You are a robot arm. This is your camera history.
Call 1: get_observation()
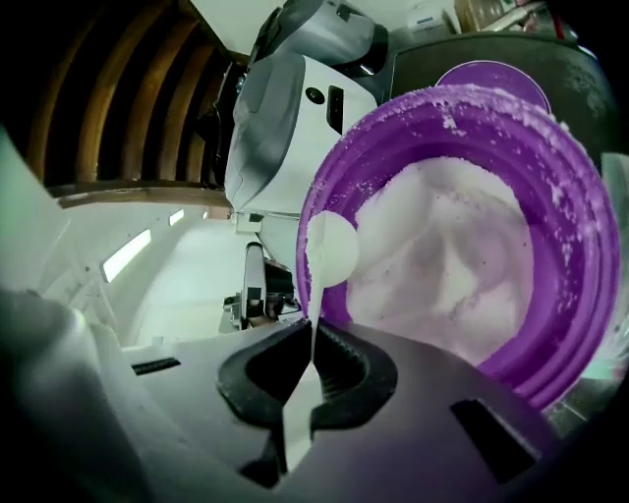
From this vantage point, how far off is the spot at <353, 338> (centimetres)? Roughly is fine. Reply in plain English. Somewhere near 7cm.
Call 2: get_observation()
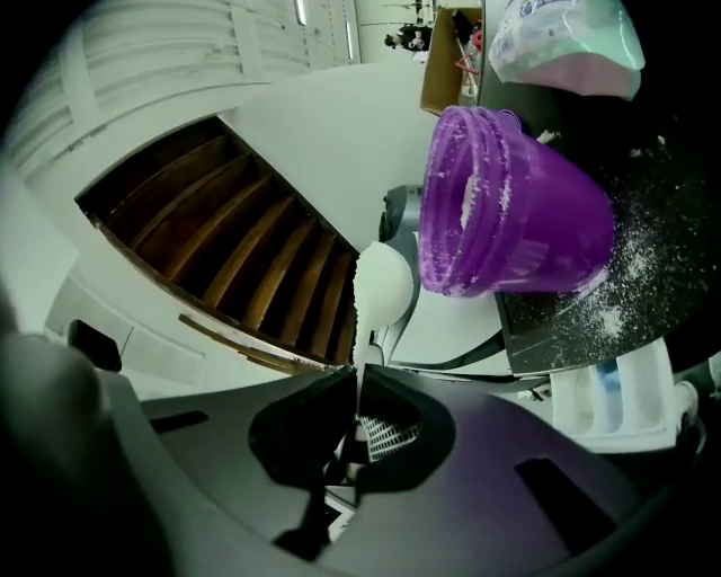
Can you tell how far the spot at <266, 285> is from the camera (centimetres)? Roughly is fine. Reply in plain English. 108cm.
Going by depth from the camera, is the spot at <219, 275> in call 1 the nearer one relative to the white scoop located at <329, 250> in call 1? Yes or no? No.
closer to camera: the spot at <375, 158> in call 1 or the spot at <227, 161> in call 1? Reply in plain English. The spot at <375, 158> in call 1 sits closer.
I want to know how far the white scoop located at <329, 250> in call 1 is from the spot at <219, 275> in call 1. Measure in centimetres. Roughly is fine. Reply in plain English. Close to 281cm.
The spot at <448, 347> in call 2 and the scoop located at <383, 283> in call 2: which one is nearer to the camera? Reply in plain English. The closer one is the scoop located at <383, 283> in call 2.
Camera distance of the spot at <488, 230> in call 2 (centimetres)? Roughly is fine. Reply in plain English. 7cm from the camera.
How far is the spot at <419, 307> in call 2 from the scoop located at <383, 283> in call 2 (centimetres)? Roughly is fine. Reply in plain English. Approximately 36cm.
